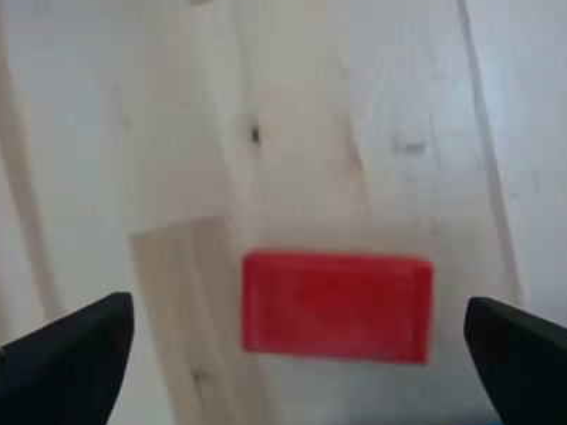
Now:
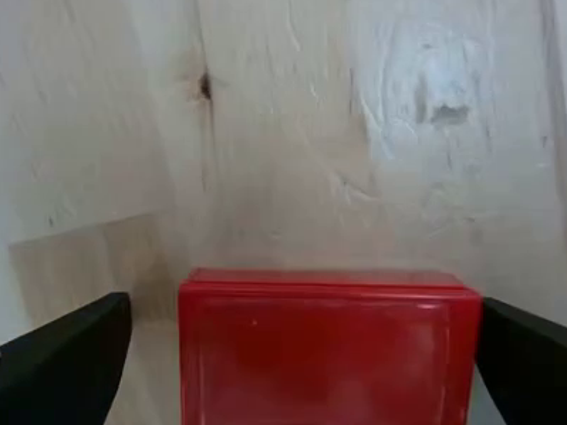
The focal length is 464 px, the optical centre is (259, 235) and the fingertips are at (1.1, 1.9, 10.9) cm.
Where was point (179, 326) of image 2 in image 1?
[238, 281]
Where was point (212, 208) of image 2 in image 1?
[259, 211]
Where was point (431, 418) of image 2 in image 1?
[403, 346]
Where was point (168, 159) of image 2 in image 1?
[231, 182]
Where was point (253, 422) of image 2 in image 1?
[283, 345]
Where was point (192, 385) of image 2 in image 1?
[248, 319]
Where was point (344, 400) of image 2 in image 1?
[346, 332]
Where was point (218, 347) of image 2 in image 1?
[261, 295]
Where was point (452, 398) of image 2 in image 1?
[417, 334]
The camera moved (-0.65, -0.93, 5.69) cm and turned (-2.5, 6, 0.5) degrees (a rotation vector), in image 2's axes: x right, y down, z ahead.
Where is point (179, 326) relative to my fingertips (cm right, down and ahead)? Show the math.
Match in image 1: (238, 281)
Lens distortion: small
Without the rotation = (238, 281) rotated by (2.5, -6, -0.5) degrees = (189, 261)
Shift in y = 261 - 326 = -65 px
Pixels from centre = 261 - 235 = 26 px
Depth = (focal length * move down - pixels from centre * move ahead) / shift = (464 * (-0.93) - 26 * 5.69) / (-65) = (-431.52 - 147.94) / (-65) = -579.46 / (-65) = 8.9 cm
Right of the camera = (x - centre x) * depth / focal length = (179 - 259) * 8.9 / 464 = -1.5 cm
Down from the camera = (y - centre y) * depth / focal length = (326 - 235) * 8.9 / 464 = 1.7 cm
Offset = (right, down, depth) - fingertips = (-1.5, 1.7, 8.9) - (1.1, 1.9, 10.9) = (-2.6, -0.2, -2.0) cm
Is that point where the fingertips would close? maybe
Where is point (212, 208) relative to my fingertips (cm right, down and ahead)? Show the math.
Match in image 1: (259, 211)
Lens distortion: small
Without the rotation = (259, 211) rotated by (2.5, -6, -0.5) degrees = (210, 191)
Shift in y = 191 - 208 = -17 px
Pixels from centre = 191 - 235 = -44 px
Depth = (focal length * move down - pixels from centre * move ahead) / shift = (464 * (-0.93) - (-44) * 5.69) / (-17) = (-431.52 - (-250.36)) / (-17) = -181.16 / (-17) = 10.7 cm
Right of the camera = (x - centre x) * depth / focal length = (212 - 259) * 10.7 / 464 = -1.1 cm
Down from the camera = (y - centre y) * depth / focal length = (208 - 235) * 10.7 / 464 = -0.6 cm
Offset = (right, down, depth) - fingertips = (-1.1, -0.6, 10.7) - (1.1, 1.9, 10.9) = (-2.2, -2.5, -0.2) cm
Is that point where the fingertips would close? no
